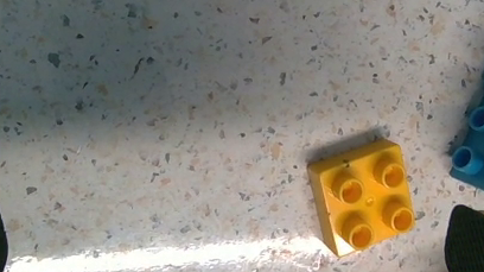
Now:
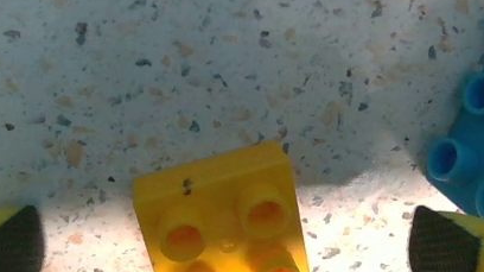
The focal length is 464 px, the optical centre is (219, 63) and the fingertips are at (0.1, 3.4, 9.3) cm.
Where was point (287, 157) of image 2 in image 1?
[397, 144]
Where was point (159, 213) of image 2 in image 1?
[332, 179]
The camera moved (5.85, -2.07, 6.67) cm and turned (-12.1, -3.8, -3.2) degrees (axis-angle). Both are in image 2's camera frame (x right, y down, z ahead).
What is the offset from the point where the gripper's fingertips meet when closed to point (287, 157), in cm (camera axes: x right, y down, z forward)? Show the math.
Match in image 1: (397, 144)
Lens distortion: small
With the camera's turn undone = (397, 144) rotated by (12.1, 3.8, 3.2) degrees = (428, 57)
Disparity in x = 428 − 287 = 141 px
Pixels from centre = 428 − 219 = 209 px
Depth = (focal length × move right − pixels from centre × move ahead) / disparity = (464 × 5.85 − 209 × 6.67) / 141 = (2714.4 − 1394.03) / 141 = 1320.37 / 141 = 9.4 cm
Right of the camera = (x − centre x) × depth / focal length = (287 − 219) × 9.4 / 464 = 1.4 cm
Down from the camera = (y − centre y) × depth / focal length = (157 − 63) × 9.4 / 464 = 1.9 cm
Offset = (right, down, depth) − fingertips = (1.4, 1.9, 9.4) − (0.1, 3.4, 9.3) = (1.3, -1.5, 0.1) cm
Between the fingers? maybe
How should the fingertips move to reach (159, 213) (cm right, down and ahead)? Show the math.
Match in image 1: (332, 179)
Lens distortion: small
With the camera's turn undone = (332, 179) rotated by (12.1, 3.8, 3.2) degrees = (357, 87)
Disparity in x = 357 − 159 = 198 px
Pixels from centre = 357 − 219 = 138 px
Depth = (focal length × move right − pixels from centre × move ahead) / disparity = (464 × 5.85 − 138 × 6.67) / 198 = (2714.4 − 920.46) / 198 = 1793.94 / 198 = 9.1 cm
Right of the camera = (x − centre x) × depth / focal length = (159 − 219) × 9.1 / 464 = -1.2 cm
Down from the camera = (y − centre y) × depth / focal length = (213 − 63) × 9.1 / 464 = 2.9 cm
Offset = (right, down, depth) − fingertips = (-1.2, 2.9, 9.1) − (0.1, 3.4, 9.3) = (-1.3, -0.5, -0.2) cm
Between the fingers? yes
